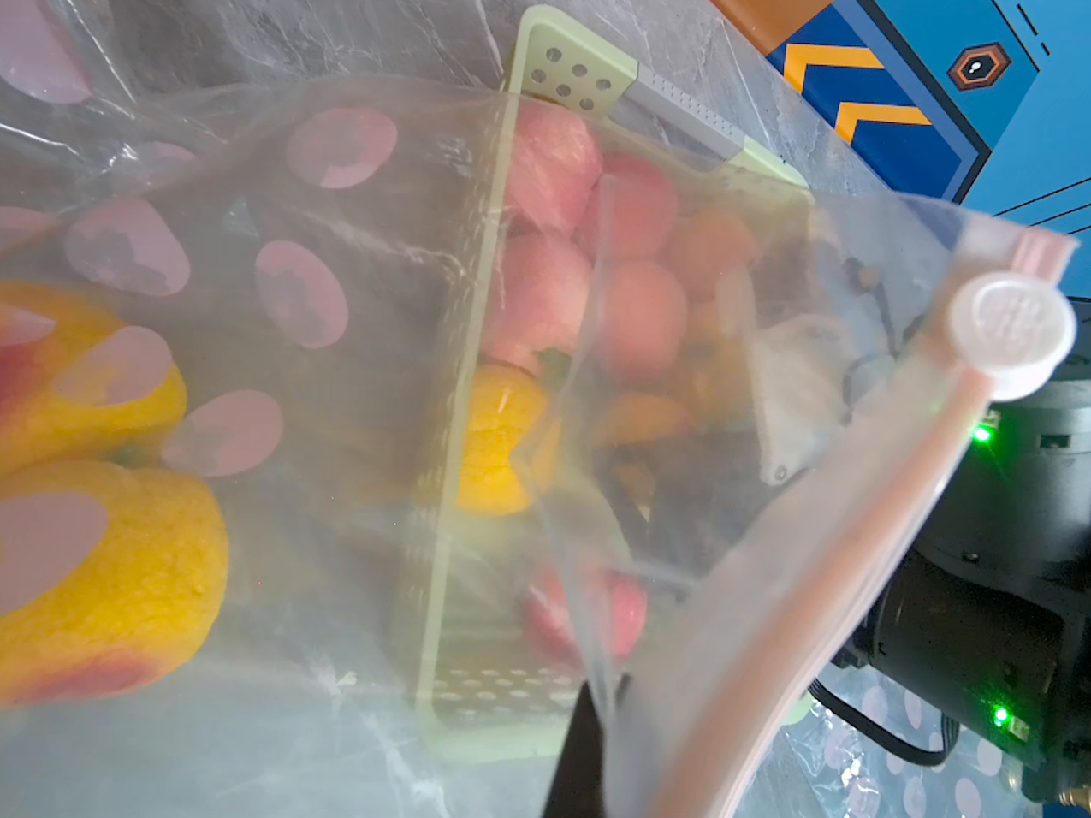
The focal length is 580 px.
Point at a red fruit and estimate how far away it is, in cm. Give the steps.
Position in the image: (556, 165)
Opposite edges: (542, 229), (566, 110)
Apparent size = sqrt((566 - 542)**2 + (229 - 110)**2) = 121 px
Real size ~ 6.1 cm
Distance from the camera = focal length * real size / apparent size = 580 * 6.1 / 121 = 29.2 cm
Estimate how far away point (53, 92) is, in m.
0.224
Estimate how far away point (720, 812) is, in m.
0.070
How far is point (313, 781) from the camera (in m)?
0.238
